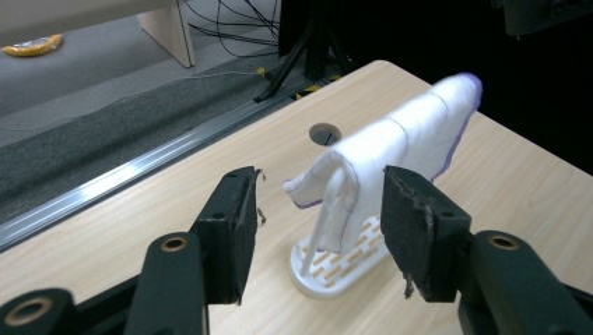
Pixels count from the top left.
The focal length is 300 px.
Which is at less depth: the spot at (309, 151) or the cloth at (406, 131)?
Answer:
cloth at (406, 131)
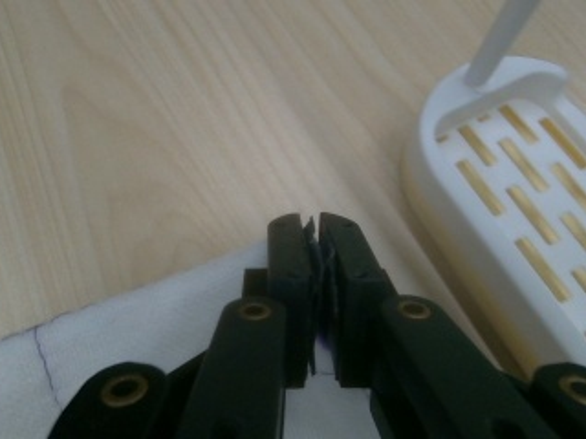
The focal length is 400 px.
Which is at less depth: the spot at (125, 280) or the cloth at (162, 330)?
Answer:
cloth at (162, 330)
